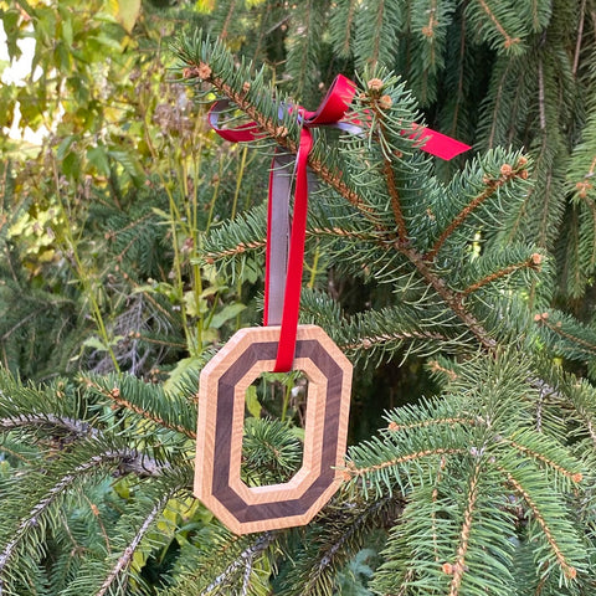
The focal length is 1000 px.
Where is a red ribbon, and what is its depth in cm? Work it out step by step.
Location: (278, 204)
Opposite edges: (273, 370), (348, 80)
Apparent span = sqrt((348 - 273)^2 + (370 - 80)^2) = 300 px
Actual span ≈ 13.8 cm
Distance from the camera = focal length * actual span / apparent span = 1000 * 13.8 / 300 = 46.0 cm
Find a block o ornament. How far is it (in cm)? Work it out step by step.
Location: (230, 430)
Opposite edges: (247, 532), (299, 325)
Apparent span = sqrt((299 - 247)^2 + (532 - 325)^2) = 213 px
Actual span ≈ 9.7 cm
Distance from the camera = focal length * actual span / apparent span = 1000 * 9.7 / 213 = 45.5 cm
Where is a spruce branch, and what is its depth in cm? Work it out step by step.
Location: (273, 130)
Opposite edges: (191, 61), (368, 210)
Apparent span = sqrt((368 - 191)^2 + (210 - 61)^2) = 231 px
Actual span ≈ 9.8 cm
Distance from the camera = focal length * actual span / apparent span = 1000 * 9.8 / 231 = 42.4 cm
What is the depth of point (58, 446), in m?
0.502
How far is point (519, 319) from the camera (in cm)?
53.4
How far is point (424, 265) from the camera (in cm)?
46.6
